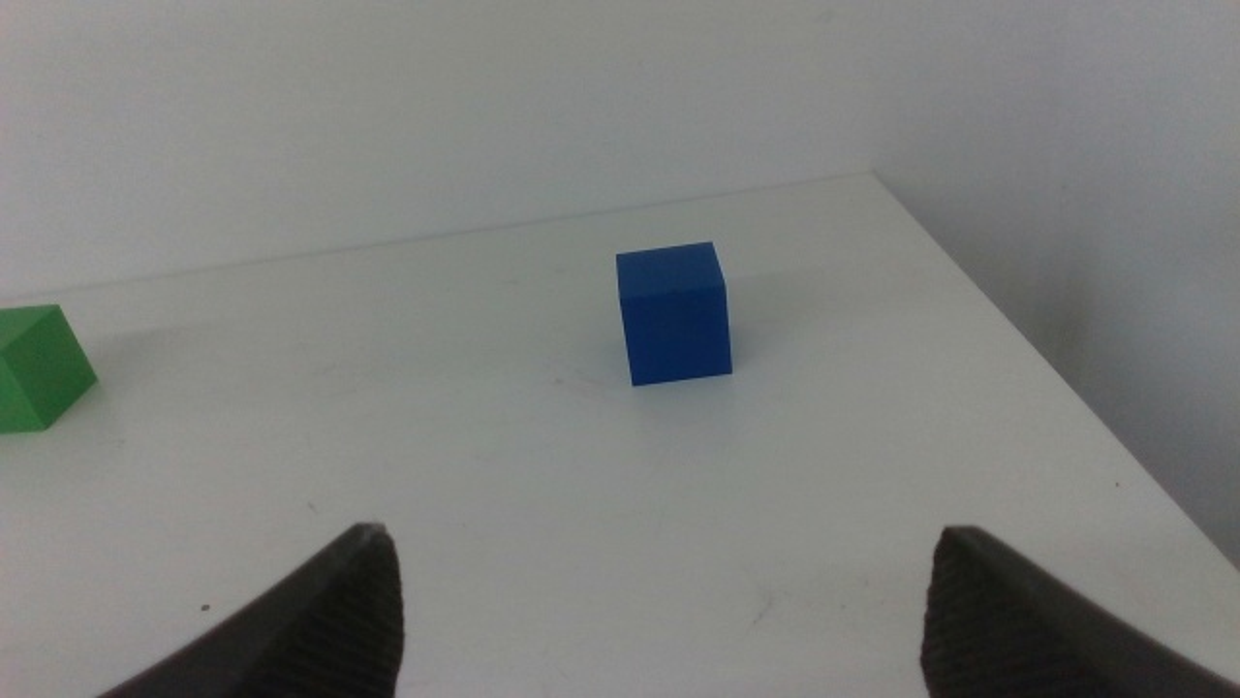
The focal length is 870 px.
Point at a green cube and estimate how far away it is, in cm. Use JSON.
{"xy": [45, 367], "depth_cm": 47.4}
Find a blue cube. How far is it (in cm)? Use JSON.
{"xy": [673, 293], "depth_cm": 40.8}
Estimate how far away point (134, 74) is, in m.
0.578
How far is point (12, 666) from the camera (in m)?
0.325
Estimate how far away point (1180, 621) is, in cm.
28.0
